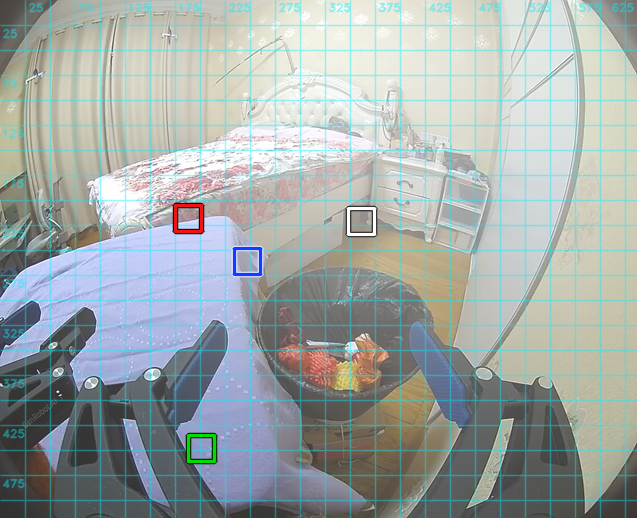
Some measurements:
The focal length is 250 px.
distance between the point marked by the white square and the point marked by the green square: 1940mm
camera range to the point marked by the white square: 1971mm
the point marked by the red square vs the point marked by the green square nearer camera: The point marked by the green square
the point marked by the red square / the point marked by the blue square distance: 383mm
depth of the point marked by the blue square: 478mm
